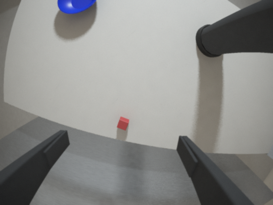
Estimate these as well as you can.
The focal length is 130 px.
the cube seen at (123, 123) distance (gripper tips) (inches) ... 8.0
